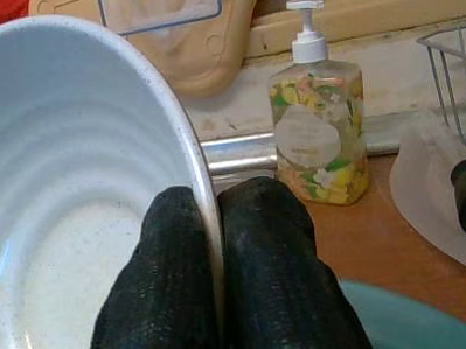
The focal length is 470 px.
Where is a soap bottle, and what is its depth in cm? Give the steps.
Location: (318, 92)
Opposite edges: (271, 104), (362, 99)
Size in the image = sqrt((362 - 271)^2 + (104 - 99)^2) = 91 px
True size ≈ 7.8 cm
Depth = focal length * true size / size in the image = 470 * 7.8 / 91 = 40.3 cm
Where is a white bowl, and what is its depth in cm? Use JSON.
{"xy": [6, 190], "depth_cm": 18.5}
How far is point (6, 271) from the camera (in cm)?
18.6
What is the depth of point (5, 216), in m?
0.187
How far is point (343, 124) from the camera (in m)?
0.404
